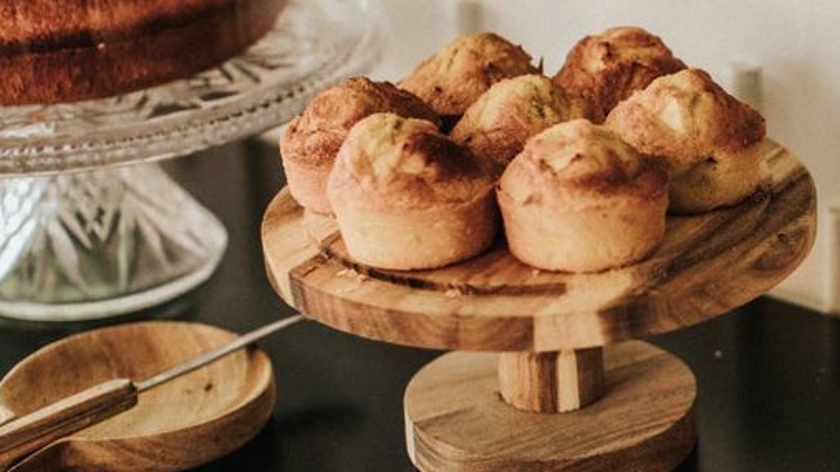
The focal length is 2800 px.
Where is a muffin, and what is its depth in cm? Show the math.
Position in the image: (582, 201)
Edges: (496, 194), (666, 207)
Apparent span = sqrt((666 - 496)^2 + (207 - 194)^2) = 170 px
Real span: about 8.2 cm
Depth = focal length * real span / apparent span = 2800 * 8.2 / 170 = 135.1 cm
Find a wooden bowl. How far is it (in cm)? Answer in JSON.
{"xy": [156, 413], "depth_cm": 150.4}
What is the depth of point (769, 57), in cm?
166.3
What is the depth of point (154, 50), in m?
1.58
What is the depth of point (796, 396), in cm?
156.9
